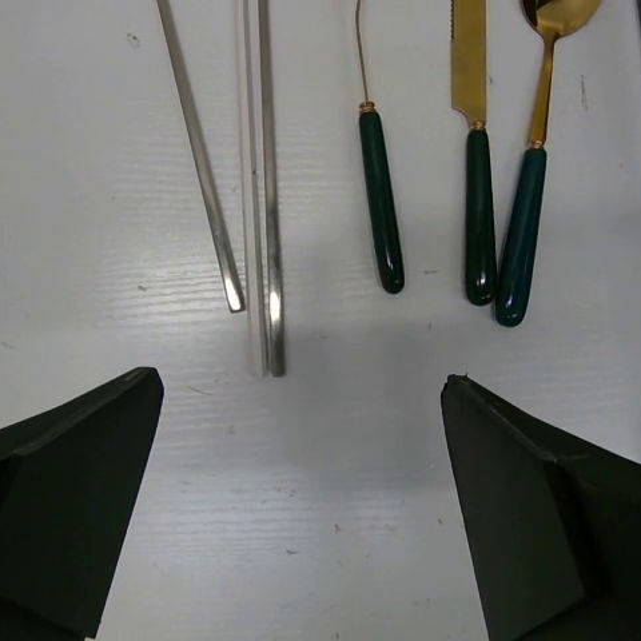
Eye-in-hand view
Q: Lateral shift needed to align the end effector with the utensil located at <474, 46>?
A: Right by 78 mm
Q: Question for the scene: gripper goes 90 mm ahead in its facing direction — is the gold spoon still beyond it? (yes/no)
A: Yes
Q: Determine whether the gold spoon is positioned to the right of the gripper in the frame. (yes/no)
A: Yes
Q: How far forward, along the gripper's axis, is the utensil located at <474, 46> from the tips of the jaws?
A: ~176 mm
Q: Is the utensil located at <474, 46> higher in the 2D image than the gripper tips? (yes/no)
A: Yes
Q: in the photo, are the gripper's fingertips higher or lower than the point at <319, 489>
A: Higher
